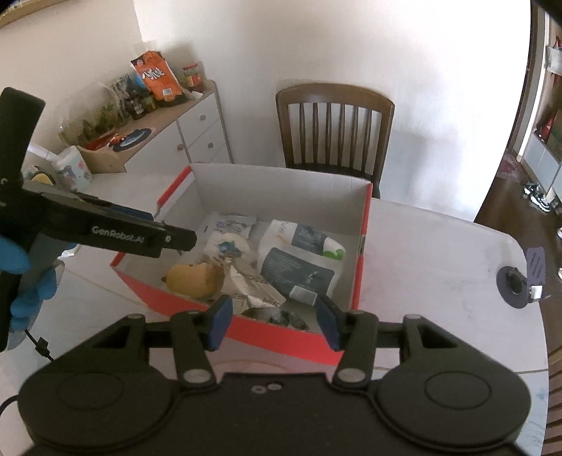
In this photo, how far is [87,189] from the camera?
61.0 centimetres

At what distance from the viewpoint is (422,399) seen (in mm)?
43

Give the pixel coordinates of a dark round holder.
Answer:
(514, 286)

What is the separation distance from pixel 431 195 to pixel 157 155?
1172mm

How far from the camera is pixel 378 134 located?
2.966 feet

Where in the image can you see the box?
(349,247)

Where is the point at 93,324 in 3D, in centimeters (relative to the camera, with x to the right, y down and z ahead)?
(-29.6, 13.7, 33.3)

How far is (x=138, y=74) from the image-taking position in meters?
0.79

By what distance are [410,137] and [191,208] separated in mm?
930

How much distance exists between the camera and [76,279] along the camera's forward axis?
0.40 metres

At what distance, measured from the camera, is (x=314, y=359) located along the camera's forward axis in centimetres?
27.0

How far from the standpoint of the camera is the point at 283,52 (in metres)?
0.81

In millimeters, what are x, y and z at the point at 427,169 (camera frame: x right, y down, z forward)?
(670, -314, 986)

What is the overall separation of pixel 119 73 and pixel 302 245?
1124mm

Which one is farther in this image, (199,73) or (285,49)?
(199,73)

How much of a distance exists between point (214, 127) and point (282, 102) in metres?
0.33

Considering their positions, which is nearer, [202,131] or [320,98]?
[320,98]

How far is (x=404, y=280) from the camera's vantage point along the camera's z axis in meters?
0.34

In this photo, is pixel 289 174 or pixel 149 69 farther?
pixel 149 69
